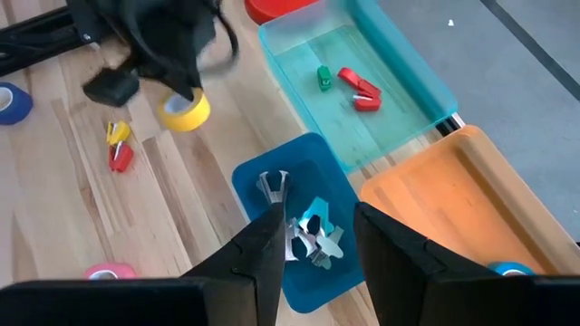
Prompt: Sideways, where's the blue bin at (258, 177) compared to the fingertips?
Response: 6.1 centimetres to the left or so.

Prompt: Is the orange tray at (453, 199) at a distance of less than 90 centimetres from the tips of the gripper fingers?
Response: yes

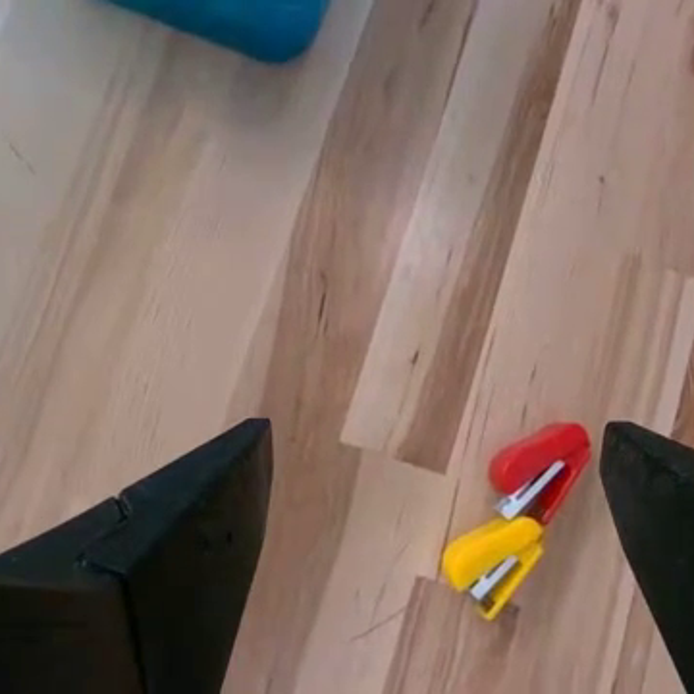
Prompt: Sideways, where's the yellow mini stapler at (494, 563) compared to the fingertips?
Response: 3.0 centimetres to the right or so.

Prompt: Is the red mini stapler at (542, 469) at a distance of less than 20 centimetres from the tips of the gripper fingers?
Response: yes

